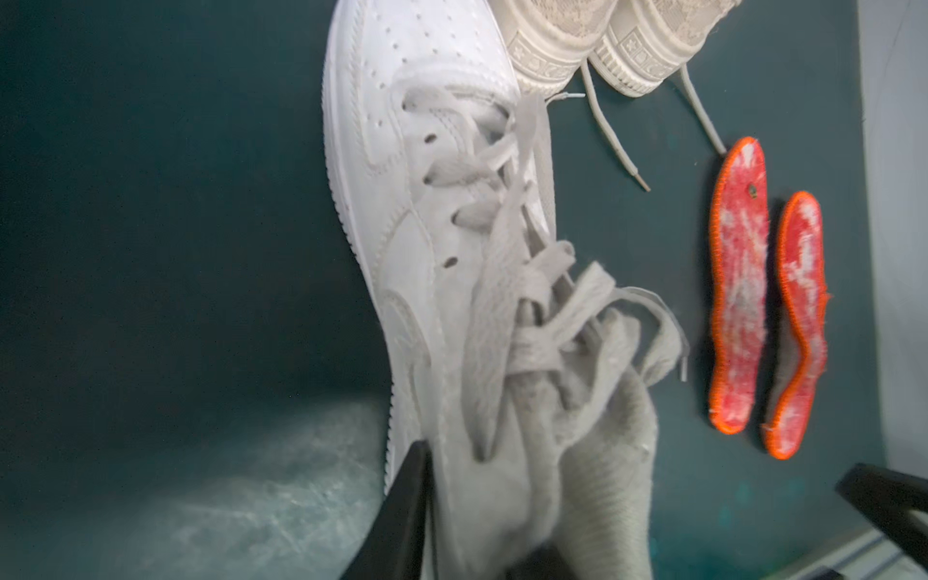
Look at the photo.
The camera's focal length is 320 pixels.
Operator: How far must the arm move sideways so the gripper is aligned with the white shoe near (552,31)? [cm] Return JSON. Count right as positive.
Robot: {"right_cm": 4.2}
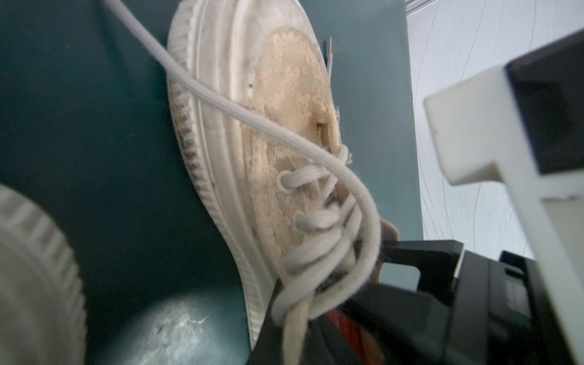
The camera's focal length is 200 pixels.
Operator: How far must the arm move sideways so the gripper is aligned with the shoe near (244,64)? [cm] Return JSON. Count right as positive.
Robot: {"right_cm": -1.9}
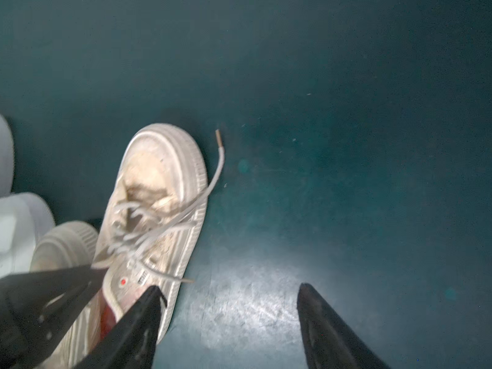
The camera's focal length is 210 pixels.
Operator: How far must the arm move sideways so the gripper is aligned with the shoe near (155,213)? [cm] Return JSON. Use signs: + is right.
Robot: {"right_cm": -6.8}
